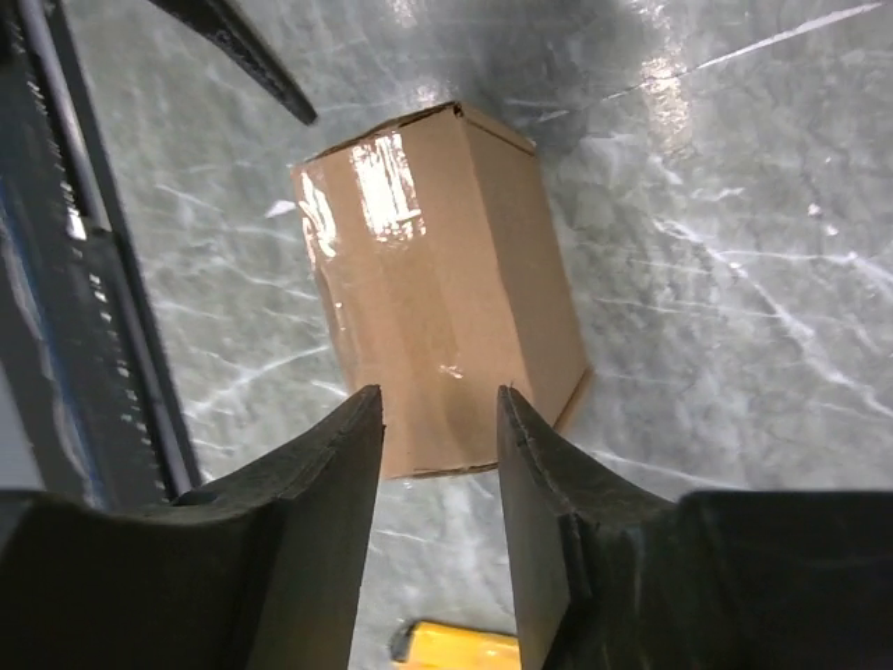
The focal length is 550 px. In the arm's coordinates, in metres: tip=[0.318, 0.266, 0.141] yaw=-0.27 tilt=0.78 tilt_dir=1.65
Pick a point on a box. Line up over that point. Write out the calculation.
Box: at (433, 244)
Spot straight below the gripper: (461, 382)
Gap right in the picture ≈ -0.011 m
Gap up in the picture ≈ 0.042 m
Picture right, in the arm's axes = (cos(yaw), sin(yaw)) = (cos(-0.27), sin(-0.27)) = (0.964, -0.267)
Picture up, in the arm's axes = (-sin(yaw), cos(yaw)) = (0.267, 0.964)
Move = gap right · picture right + gap up · picture up = -0.011 · (0.964, -0.267) + 0.042 · (0.267, 0.964) = (0.001, 0.043) m
New position = tip + move = (0.318, 0.266) + (0.001, 0.043) = (0.319, 0.309) m
Distance to move = √(0.001² + 0.043²) = 0.043 m
Lined up to begin with (within 0.02 m)? 0.043 ≥ 0.02, so no
